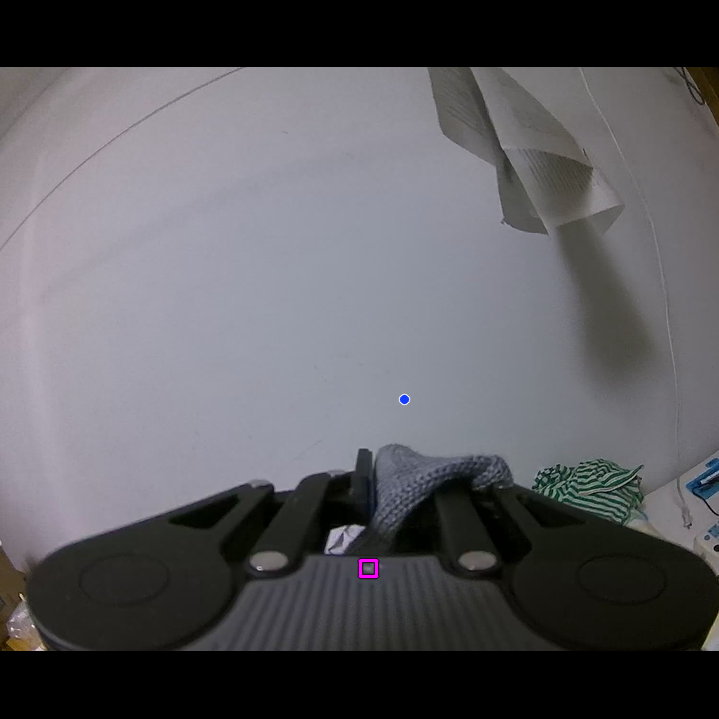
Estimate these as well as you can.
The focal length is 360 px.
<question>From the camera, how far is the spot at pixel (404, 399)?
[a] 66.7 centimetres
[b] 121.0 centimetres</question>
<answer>a</answer>
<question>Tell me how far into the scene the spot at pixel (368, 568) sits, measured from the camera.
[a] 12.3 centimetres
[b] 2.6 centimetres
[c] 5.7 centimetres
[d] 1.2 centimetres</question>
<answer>c</answer>
